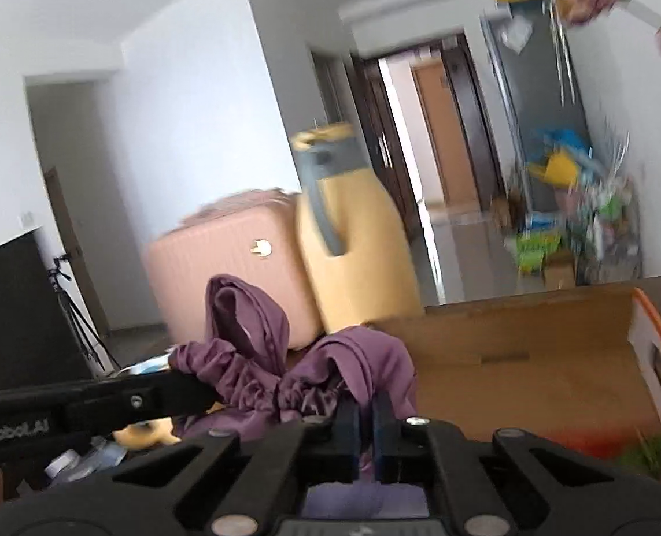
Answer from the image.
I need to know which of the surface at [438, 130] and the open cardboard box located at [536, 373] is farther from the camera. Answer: surface at [438, 130]
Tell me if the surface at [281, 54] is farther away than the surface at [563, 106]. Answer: Yep
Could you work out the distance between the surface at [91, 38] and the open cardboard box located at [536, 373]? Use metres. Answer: 3.82
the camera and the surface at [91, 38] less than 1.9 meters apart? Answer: Nope
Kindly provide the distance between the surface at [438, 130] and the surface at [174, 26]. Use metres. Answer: 3.07
